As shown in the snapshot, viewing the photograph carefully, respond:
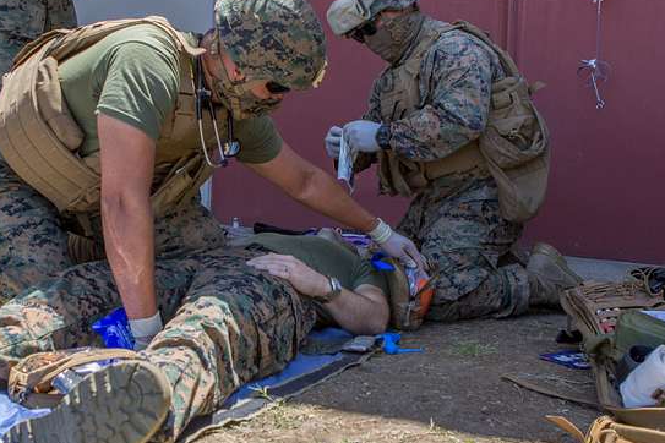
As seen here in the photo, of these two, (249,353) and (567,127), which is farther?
(567,127)

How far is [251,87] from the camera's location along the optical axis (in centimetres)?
298

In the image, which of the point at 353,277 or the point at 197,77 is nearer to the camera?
the point at 197,77

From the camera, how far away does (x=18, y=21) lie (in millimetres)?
5084

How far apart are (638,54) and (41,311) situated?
349cm

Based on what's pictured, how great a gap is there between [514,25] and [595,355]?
257 centimetres

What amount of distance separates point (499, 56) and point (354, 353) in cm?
166

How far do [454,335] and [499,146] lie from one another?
90cm

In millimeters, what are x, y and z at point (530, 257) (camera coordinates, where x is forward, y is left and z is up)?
(4451, -902, -163)

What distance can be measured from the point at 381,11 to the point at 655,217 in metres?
1.87

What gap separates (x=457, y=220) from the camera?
4277 mm

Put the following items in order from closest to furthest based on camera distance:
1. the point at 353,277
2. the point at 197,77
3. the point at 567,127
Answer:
the point at 197,77 < the point at 353,277 < the point at 567,127

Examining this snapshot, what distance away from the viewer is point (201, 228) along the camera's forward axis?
141 inches

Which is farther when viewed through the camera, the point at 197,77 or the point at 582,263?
the point at 582,263

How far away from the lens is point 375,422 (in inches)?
109

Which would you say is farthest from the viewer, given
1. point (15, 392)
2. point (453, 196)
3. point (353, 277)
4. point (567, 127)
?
point (567, 127)

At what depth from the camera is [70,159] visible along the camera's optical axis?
3090 millimetres

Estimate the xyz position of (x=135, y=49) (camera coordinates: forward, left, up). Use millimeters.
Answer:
(2881, 606, 529)

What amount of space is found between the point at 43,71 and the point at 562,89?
2999 mm

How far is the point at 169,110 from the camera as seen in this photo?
2894mm

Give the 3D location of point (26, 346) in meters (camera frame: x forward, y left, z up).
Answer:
(2.70, 0.88, -0.36)

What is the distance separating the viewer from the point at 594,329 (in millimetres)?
3385

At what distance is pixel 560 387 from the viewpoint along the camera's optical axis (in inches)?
124
